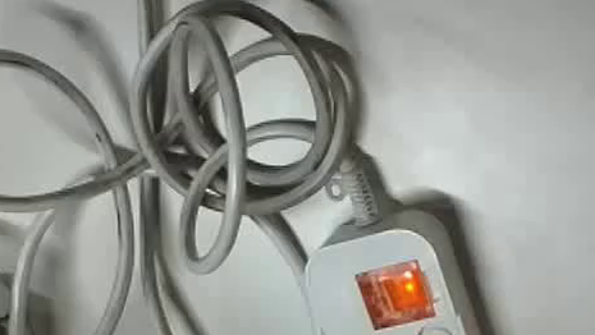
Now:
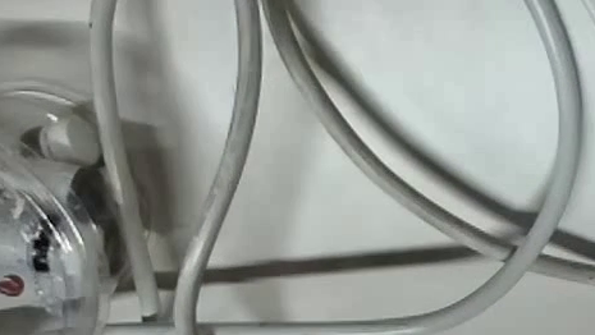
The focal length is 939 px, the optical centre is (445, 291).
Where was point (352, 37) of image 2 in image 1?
[195, 289]
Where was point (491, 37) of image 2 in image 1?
[283, 315]
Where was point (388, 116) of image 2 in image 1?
out of view
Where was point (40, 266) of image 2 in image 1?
out of view
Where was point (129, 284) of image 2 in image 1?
out of view
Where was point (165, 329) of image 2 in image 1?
out of view
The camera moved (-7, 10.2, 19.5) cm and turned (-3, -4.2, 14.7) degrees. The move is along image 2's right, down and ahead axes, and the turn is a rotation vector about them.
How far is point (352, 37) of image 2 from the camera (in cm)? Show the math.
Match in image 1: (195, 289)
Lens distortion: small
Corrected for the turn = (195, 289) rotated by (3, 4.2, -14.7) degrees = (268, 295)
Disparity in y = 295 - 37 = 258 px
Pixels from centre = 295 - 291 = 4 px
Depth = (focal length · move down - pixels from centre · move ahead) / disparity = (939 · 10.2 - 4 · 19.5) / 258 = (9577.8 - 78) / 258 = 9499.8 / 258 = 36.8 cm
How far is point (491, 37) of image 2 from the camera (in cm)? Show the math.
Match in image 1: (283, 315)
Lens distortion: small
Corrected for the turn = (283, 315) rotated by (3, 4.2, -14.7) degrees = (358, 298)
Disparity in y = 298 - 37 = 261 px
Pixels from centre = 298 - 291 = 7 px
Depth = (focal length · move down - pixels from centre · move ahead) / disparity = (939 · 10.2 - 7 · 19.5) / 261 = (9577.8 - 136.5) / 261 = 9441.3 / 261 = 36.2 cm
